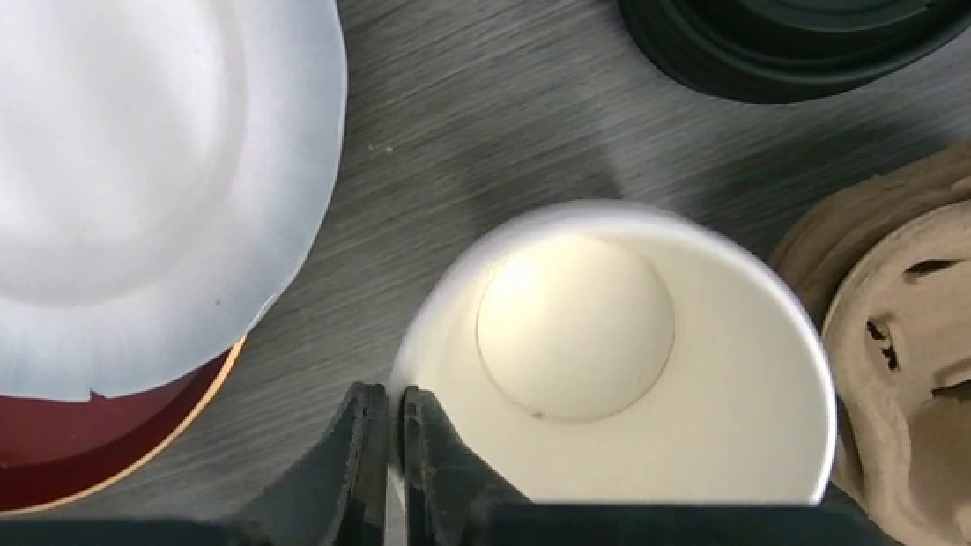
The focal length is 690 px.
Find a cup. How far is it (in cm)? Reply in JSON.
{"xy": [605, 347], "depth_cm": 19.5}
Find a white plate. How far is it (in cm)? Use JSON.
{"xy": [96, 71], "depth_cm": 23.4}
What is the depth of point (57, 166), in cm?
24.5
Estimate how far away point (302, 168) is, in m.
0.21
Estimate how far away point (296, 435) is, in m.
0.28
